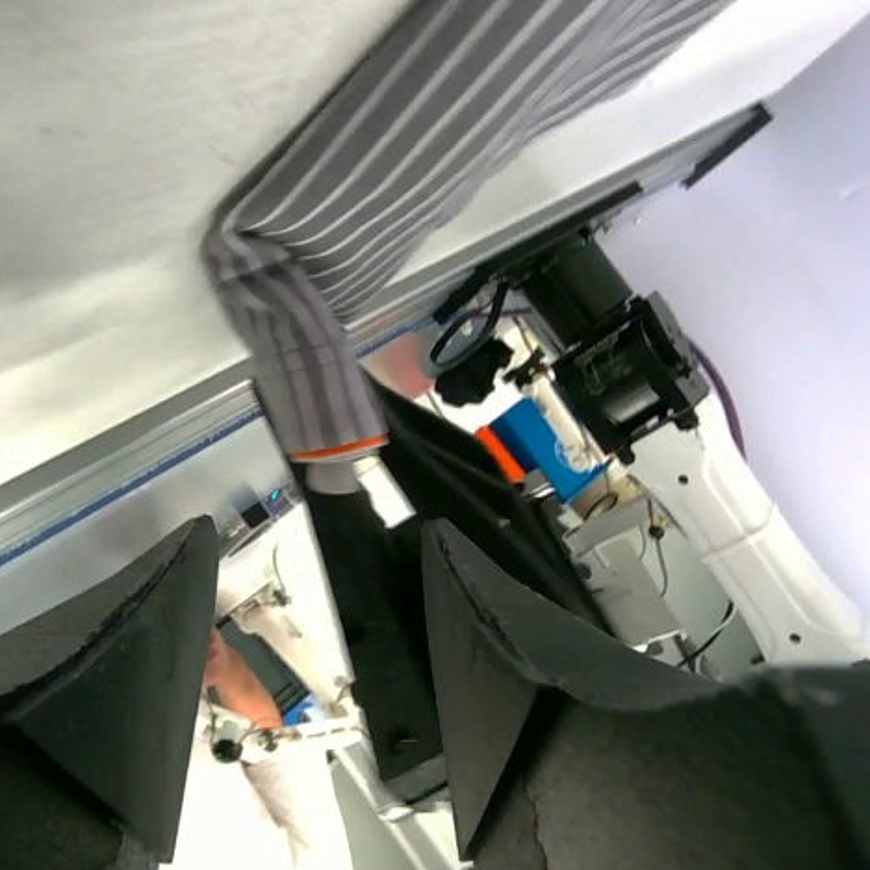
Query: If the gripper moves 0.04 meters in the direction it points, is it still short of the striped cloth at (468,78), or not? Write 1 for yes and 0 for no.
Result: 1
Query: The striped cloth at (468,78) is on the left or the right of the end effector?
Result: Right.
